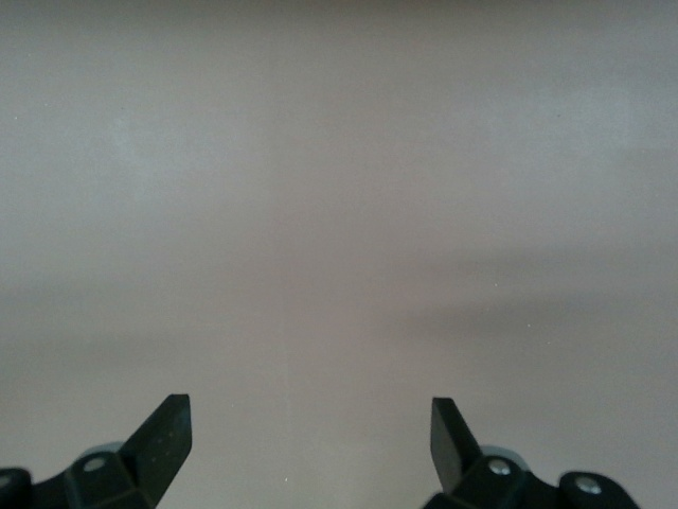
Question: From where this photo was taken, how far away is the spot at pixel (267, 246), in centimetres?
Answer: The depth is 55.8 cm.

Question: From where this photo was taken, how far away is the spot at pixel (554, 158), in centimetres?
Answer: The depth is 54.6 cm.

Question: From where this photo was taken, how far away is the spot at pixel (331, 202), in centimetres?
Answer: The depth is 55.0 cm.

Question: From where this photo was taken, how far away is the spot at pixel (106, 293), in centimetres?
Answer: The depth is 56.5 cm.

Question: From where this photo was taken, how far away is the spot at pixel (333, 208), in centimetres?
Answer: The depth is 55.2 cm.

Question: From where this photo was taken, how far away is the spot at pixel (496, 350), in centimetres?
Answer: The depth is 58.7 cm.

